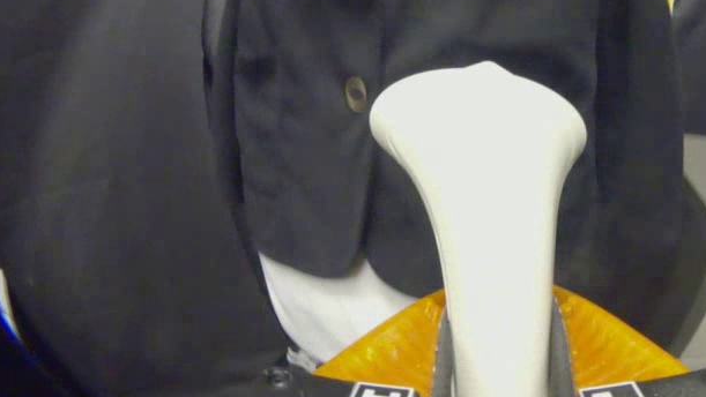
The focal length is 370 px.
The estimated distance from the jacket @ (474, 35) to the garment steamer @ (485, 242) is 189mm.
The estimated distance from pixel (344, 171) to pixel (697, 329) is 333mm.
The estimated distance from pixel (609, 356) to pixel (358, 236) is 250mm.
The estimated distance from pixel (619, 89) to pixel (472, 328) is 230mm.
Measured from the camera, the farther of the garment steamer @ (485, 242) and the jacket @ (474, 35) is the jacket.
